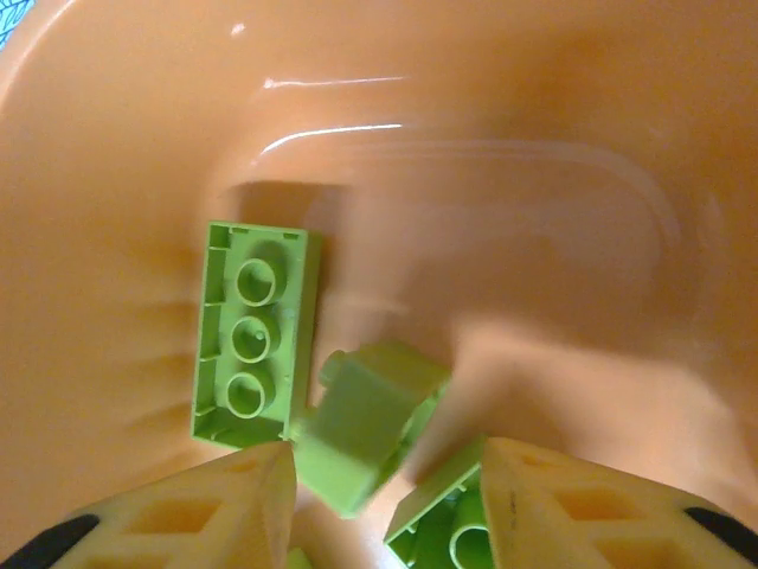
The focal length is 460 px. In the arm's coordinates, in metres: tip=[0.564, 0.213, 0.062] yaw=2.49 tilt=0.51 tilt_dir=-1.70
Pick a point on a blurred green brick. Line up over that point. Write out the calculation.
Blurred green brick: at (361, 420)
Spot straight below the gripper: (392, 454)
Offset right in the picture: about -0.008 m
Offset up in the picture: about 0.007 m
Picture right, in the arm's axes = (cos(yaw), sin(yaw)) = (cos(2.49), sin(2.49)) = (-0.795, 0.606)
Picture up, in the arm's axes = (-sin(yaw), cos(yaw)) = (-0.606, -0.795)
Move = offset right * picture right + offset up * picture up = -0.008 * (-0.795, 0.606) + 0.007 * (-0.606, -0.795) = (0.002, -0.010) m
Target = tip + move = (0.564, 0.213) + (0.002, -0.010) = (0.566, 0.203) m
Distance to move = sqrt(0.002^2 + (-0.010)^2) = 0.010 m
Already lined up (within 0.02 m)? 0.010 < 0.02, so yes
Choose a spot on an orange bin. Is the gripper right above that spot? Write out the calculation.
Orange bin: at (569, 142)
Spot straight below the gripper: (392, 454)
Offset right in the picture: about 0.039 m
Offset up in the picture: about 0.070 m
Picture right, in the arm's axes = (cos(yaw), sin(yaw)) = (cos(2.49), sin(2.49)) = (-0.795, 0.606)
Picture up, in the arm's axes = (-sin(yaw), cos(yaw)) = (-0.606, -0.795)
Move = offset right * picture right + offset up * picture up = 0.039 * (-0.795, 0.606) + 0.070 * (-0.606, -0.795) = (-0.073, -0.032) m
Target = tip + move = (0.564, 0.213) + (-0.073, -0.032) = (0.491, 0.181) m
Distance to move = sqrt((-0.073)^2 + (-0.032)^2) = 0.080 m
Lined up (within 0.02 m)? 0.080 >= 0.02, so no
